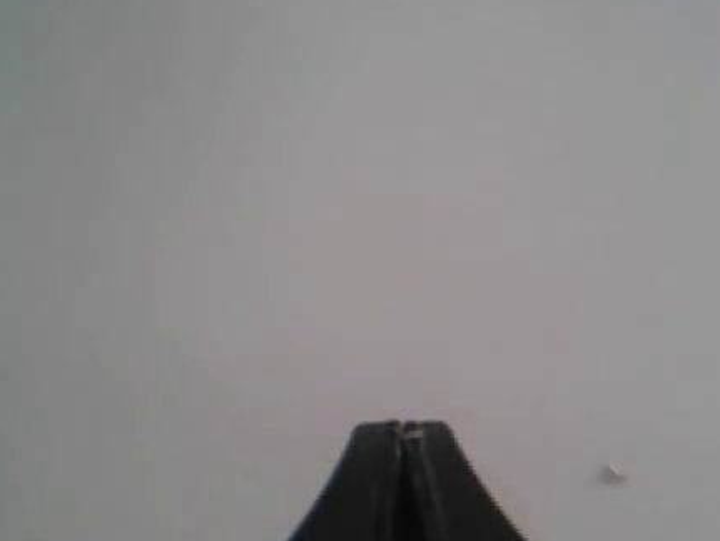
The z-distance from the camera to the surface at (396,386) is 65 cm.
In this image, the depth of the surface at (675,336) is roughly 62 cm.
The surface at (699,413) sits 63 cm from the camera.
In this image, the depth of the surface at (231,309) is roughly 64 cm.
